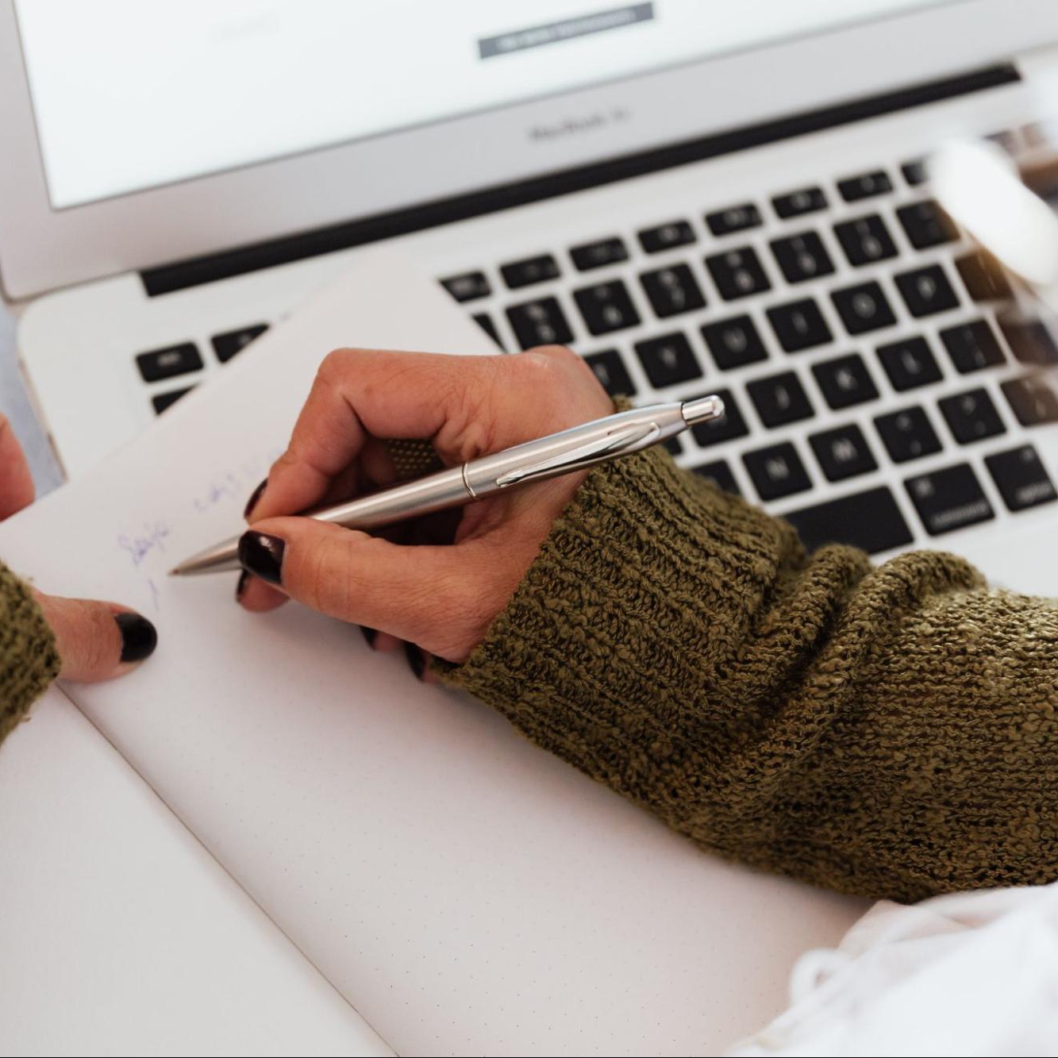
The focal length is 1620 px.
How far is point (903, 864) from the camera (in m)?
0.382
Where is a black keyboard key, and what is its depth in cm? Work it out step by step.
Pixel: (855, 522)
Edge pixels: (786, 521), (906, 521)
Size in pixels = 906 − 786 = 120 px
Real size ≈ 3.3 cm
Distance = focal length × real size / size in pixels = 1620 × 3.3 / 120 = 44.5 cm
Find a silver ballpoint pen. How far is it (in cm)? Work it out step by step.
Pixel: (496, 473)
Edge pixels: (172, 573), (720, 402)
Size in pixels = √((720 − 172)² + (573 − 402)²) = 574 px
Real size ≈ 13.4 cm
Distance = focal length × real size / size in pixels = 1620 × 13.4 / 574 = 37.8 cm
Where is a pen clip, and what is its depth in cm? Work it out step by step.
Pixel: (582, 455)
Edge pixels: (494, 484), (658, 428)
Size in pixels = √((658 − 494)² + (484 − 428)²) = 173 px
Real size ≈ 4.0 cm
Distance = focal length × real size / size in pixels = 1620 × 4.0 / 173 = 37.5 cm
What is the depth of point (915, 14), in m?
0.492
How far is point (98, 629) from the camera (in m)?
0.382
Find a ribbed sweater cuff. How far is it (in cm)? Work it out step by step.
Pixel: (631, 621)
Edge pixels: (542, 744), (717, 490)
Size in pixels = √((717 − 542)² + (744 − 490)²) = 308 px
Real size ≈ 7.3 cm
Distance = focal length × real size / size in pixels = 1620 × 7.3 / 308 = 38.4 cm
